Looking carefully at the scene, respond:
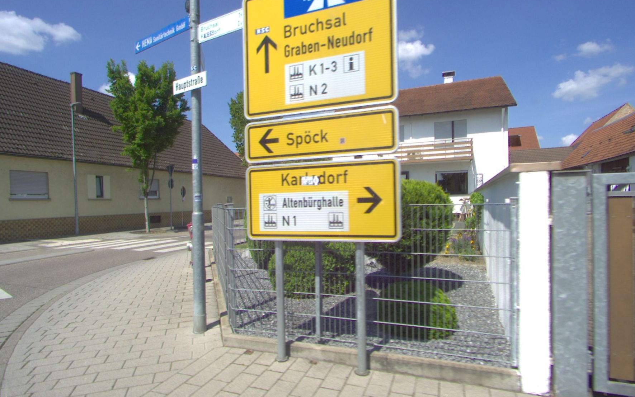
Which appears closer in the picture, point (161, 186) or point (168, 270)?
point (168, 270)

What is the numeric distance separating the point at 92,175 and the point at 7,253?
316 inches

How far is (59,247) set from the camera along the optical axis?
13.4m

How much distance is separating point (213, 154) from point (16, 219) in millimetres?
17145

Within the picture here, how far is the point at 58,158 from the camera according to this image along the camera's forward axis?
56.2 ft

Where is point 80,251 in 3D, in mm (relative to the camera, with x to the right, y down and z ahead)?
(-7764, 1663, 11336)

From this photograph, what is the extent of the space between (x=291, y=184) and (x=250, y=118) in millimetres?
833

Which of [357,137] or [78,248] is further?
[78,248]

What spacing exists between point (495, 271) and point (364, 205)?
352cm

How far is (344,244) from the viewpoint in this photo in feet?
10.7

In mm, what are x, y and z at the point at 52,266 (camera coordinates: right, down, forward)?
(-6795, 1667, 8862)

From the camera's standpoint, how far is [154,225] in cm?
2309

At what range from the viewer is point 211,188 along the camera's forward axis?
28929 mm

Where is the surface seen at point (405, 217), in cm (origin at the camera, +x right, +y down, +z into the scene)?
(70, 15, 282)

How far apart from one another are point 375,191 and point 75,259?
34.1 ft

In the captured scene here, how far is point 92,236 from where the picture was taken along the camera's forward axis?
17.3m

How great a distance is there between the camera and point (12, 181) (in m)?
15.7

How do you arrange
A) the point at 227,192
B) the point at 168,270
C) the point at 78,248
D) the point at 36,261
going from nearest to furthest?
the point at 168,270 < the point at 36,261 < the point at 78,248 < the point at 227,192

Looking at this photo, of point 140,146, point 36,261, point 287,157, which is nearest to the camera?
point 287,157

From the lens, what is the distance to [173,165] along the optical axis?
2113 centimetres

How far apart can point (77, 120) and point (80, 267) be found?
50.5 ft

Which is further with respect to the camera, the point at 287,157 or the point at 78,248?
the point at 78,248

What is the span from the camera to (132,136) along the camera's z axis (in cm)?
1949
